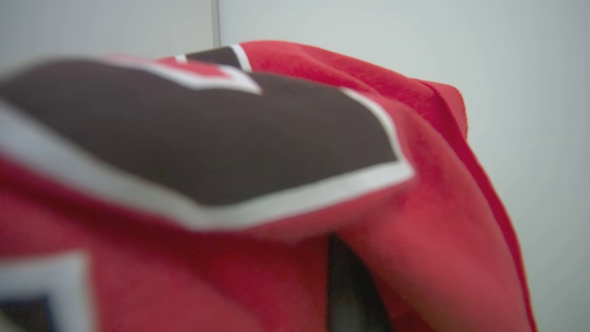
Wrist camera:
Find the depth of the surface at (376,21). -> 459 mm
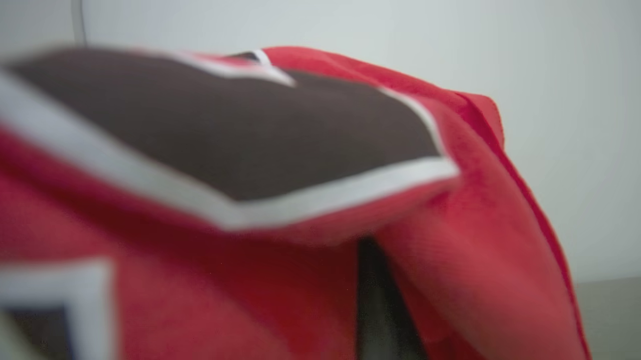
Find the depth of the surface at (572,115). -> 454 mm
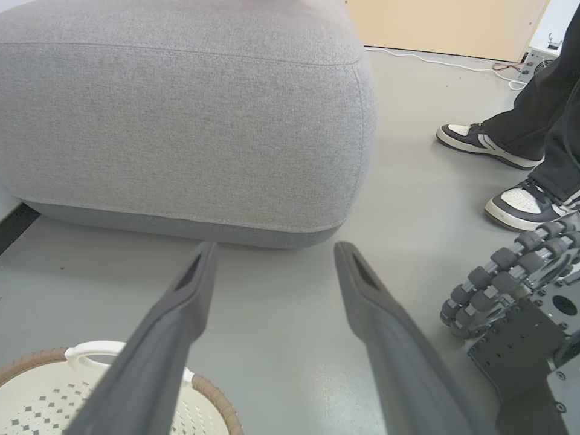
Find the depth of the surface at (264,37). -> 316 mm
